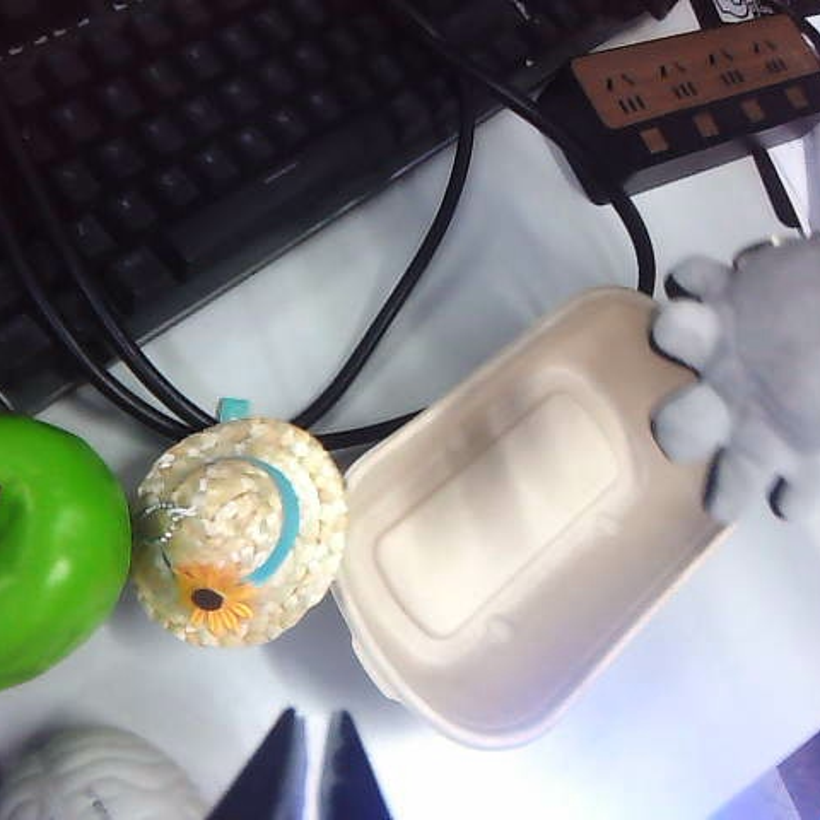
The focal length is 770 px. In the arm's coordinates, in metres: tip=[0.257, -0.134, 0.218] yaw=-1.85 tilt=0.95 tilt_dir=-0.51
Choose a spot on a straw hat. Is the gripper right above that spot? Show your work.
Straw hat: at (243, 508)
Where the gripper would land: (183, 738)
Gap right in the picture ≈ 0.004 m
Gap up in the picture ≈ 0.063 m
Picture right, in the arm's axes = (cos(yaw), sin(yaw)) = (cos(-1.85), sin(-1.85)) = (-0.276, -0.961)
Picture up, in the arm's axes = (-sin(yaw), cos(yaw)) = (0.961, -0.276)
Move = gap right × picture right + gap up × picture up = 0.004 × (-0.276, -0.961) + 0.063 × (0.961, -0.276) = (0.059, -0.021) m
New position = tip + move = (0.257, -0.134) + (0.059, -0.021) = (0.316, -0.155) m
Distance to move = √(0.059² + (-0.021)²) = 0.063 m
Lined up (within 0.02 m)? 0.063 ≥ 0.02, so no
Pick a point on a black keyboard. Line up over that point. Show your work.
Black keyboard: at (200, 132)
Where the gripper would land: (183, 738)
Gap right in the picture ≈ -0.025 m, ignoring height (the point only appears right of the landing spot because of the viewpoint)
Gap up in the picture ≈ 0.214 m
Picture right, in the arm's axes = (cos(yaw), sin(yaw)) = (cos(-1.85), sin(-1.85)) = (-0.276, -0.961)
Picture up, in the arm's axes = (-sin(yaw), cos(yaw)) = (0.961, -0.276)
Move = gap right × picture right + gap up × picture up = -0.025 × (-0.276, -0.961) + 0.214 × (0.961, -0.276) = (0.213, -0.035) m
New position = tip + move = (0.257, -0.134) + (0.213, -0.035) = (0.470, -0.169) m
Distance to move = √(0.213² + (-0.035)²) = 0.216 m
Lined up before moving (within 0.02 m)? 0.216 ≥ 0.02, so no
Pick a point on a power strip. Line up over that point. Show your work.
Power strip: at (668, 110)
Where the gripper would land: (183, 738)
Gap right in the picture ≈ 0.210 m
Gap up in the picture ≈ 0.316 m
Picture right, in the arm's axes = (cos(yaw), sin(yaw)) = (cos(-1.85), sin(-1.85)) = (-0.276, -0.961)
Picture up, in the arm's axes = (-sin(yaw), cos(yaw)) = (0.961, -0.276)
Move = gap right × picture right + gap up × picture up = 0.210 × (-0.276, -0.961) + 0.316 × (0.961, -0.276) = (0.246, -0.289) m
New position = tip + move = (0.257, -0.134) + (0.246, -0.289) = (0.503, -0.423) m
Distance to move = √(0.246² + (-0.289)²) = 0.380 m
Lined up before moving (within 0.02 m)? 0.380 ≥ 0.02, so no
